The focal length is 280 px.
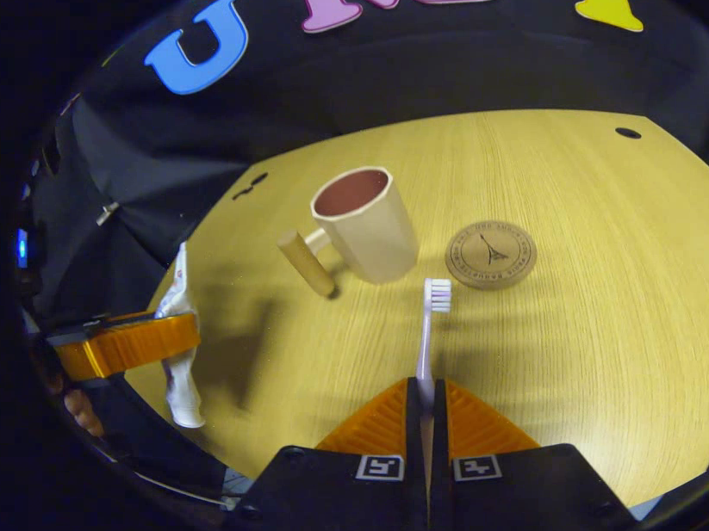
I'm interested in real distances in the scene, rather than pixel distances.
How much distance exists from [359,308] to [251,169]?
0.677m

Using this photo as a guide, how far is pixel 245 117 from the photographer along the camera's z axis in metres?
0.567

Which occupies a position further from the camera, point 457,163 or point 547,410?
point 457,163

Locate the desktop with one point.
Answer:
[638, 292]

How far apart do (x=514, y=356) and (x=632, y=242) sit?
18.7cm

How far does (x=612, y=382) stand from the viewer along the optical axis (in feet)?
0.381

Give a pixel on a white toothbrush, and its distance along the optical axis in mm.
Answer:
(435, 295), 162 mm

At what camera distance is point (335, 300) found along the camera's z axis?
0.990 ft

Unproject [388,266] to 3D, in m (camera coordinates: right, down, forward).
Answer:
(0.032, 0.001, 0.260)

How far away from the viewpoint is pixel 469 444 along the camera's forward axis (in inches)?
2.95

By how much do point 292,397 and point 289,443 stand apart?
55 mm

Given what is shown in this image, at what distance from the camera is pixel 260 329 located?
327 millimetres

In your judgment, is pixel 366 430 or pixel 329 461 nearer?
pixel 329 461

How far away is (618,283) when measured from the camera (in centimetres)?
15.8

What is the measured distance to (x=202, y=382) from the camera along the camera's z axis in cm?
31.4

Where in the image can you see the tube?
(180, 361)

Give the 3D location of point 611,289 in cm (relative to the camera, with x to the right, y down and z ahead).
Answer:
(21.6, 2.5, 16.0)

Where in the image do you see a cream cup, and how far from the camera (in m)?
[365, 223], 0.221 m

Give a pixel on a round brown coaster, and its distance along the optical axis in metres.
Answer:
[491, 254], 0.244 metres

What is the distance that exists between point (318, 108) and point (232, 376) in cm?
59.7

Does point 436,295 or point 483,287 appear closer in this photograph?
point 436,295

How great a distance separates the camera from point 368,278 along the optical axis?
0.920 feet
